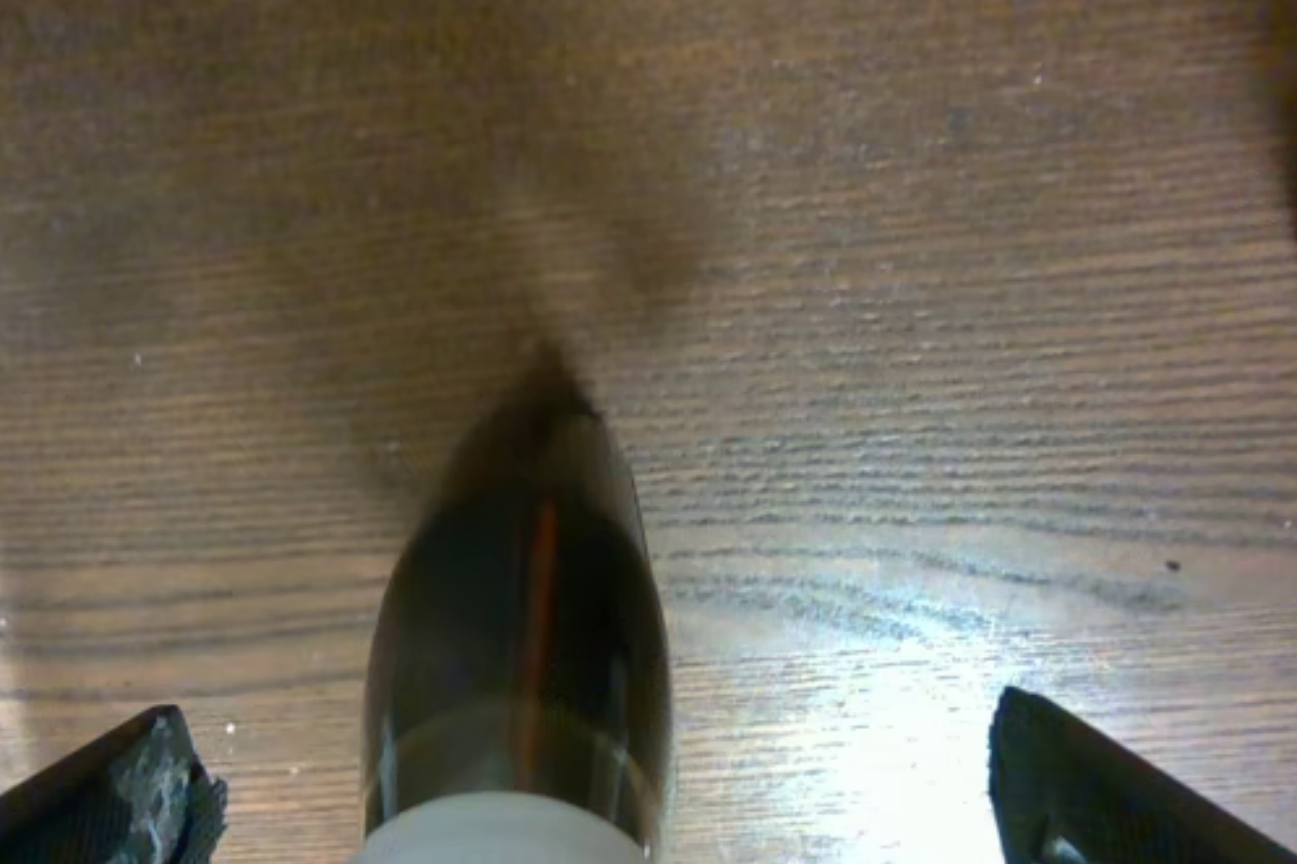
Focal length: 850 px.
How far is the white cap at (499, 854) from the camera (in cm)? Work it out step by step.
True size ≈ 2.1 cm
Opposite edges: (358, 854), (643, 854)
Size in pixels = 643 - 358 = 285 px
Distance from the camera = focal length · true size / size in pixels = 850 · 2.1 / 285 = 6.3 cm
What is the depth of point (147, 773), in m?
0.078
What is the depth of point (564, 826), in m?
0.060
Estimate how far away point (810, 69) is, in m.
0.133
